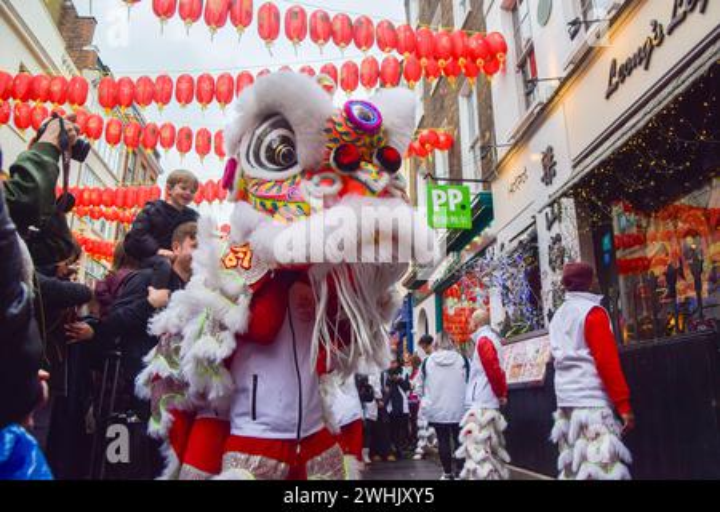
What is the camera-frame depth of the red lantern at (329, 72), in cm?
730.9
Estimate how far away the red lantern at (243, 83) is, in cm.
735.5
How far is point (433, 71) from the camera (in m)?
7.56
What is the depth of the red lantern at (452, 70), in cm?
754.9
